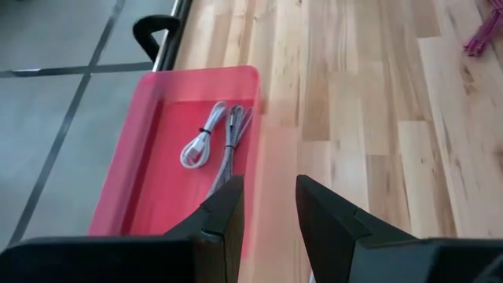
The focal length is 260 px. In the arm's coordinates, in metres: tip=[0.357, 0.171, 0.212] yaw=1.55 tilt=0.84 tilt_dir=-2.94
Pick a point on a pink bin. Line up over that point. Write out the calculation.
Pink bin: pixel (149, 180)
Spot straight below the gripper: (306, 240)
Gap right in the image: about -0.220 m
Gap up in the image: about 0.087 m
Image right, in the arm's axes = (cos(yaw), sin(yaw)) = (cos(1.55), sin(1.55)) = (0.021, 1.000)
Image up, in the arm's axes = (-sin(yaw), cos(yaw)) = (-1.000, 0.021)
Move = gap right * image right + gap up * image up = -0.220 * (0.021, 1.000) + 0.087 * (-1.000, 0.021) = (-0.092, -0.218) m
Goal = tip + move = (0.357, 0.171) + (-0.092, -0.218) = (0.265, -0.047) m
Distance to move = sqrt((-0.092)^2 + (-0.218)^2) = 0.237 m
Lined up to begin with (within 0.02 m)? 0.237 >= 0.02, so no
